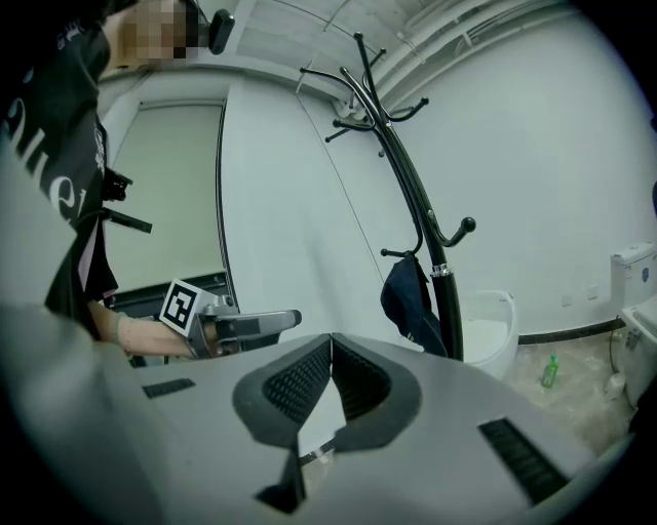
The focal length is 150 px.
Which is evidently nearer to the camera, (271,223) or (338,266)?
(271,223)

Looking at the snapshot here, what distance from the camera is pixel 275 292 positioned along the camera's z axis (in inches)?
26.26

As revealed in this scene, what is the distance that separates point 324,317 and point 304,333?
13.8cm

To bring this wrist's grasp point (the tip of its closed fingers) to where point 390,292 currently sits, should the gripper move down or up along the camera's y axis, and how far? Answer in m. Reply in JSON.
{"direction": "down", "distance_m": 0.033}

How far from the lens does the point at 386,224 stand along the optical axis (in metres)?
1.25

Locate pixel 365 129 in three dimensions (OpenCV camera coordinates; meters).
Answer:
(0.095, -0.340, 0.330)

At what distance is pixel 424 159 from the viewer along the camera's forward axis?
117.8 centimetres

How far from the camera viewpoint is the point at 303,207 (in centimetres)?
83.9

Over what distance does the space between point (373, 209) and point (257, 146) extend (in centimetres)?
93.0

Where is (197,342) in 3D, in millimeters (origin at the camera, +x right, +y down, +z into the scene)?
(-170, 108, 149)

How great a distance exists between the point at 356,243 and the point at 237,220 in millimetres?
706

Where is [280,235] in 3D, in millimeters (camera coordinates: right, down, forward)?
(-240, -119, 737)

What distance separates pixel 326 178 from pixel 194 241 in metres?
0.89

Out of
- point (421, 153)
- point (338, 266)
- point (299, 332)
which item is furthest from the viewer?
point (421, 153)

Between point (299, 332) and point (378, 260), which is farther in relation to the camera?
point (378, 260)

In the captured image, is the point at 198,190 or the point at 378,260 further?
the point at 378,260

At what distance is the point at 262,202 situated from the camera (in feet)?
2.33

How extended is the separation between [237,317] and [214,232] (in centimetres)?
79.4

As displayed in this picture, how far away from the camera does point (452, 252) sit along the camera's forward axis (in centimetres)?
117.0

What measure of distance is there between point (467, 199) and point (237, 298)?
1.69 meters

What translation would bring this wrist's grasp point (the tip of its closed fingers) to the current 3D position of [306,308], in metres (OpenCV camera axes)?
(-0.107, 0.186, 0.628)

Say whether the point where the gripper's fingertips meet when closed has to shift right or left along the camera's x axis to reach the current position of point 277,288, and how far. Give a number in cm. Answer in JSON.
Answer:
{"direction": "left", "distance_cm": 22.9}

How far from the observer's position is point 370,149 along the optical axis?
4.803ft

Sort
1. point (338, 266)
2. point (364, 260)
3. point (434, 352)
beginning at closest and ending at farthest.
point (434, 352), point (338, 266), point (364, 260)

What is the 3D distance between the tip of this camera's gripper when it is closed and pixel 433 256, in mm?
319

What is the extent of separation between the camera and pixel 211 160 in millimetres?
761

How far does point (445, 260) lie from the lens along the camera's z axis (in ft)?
0.98
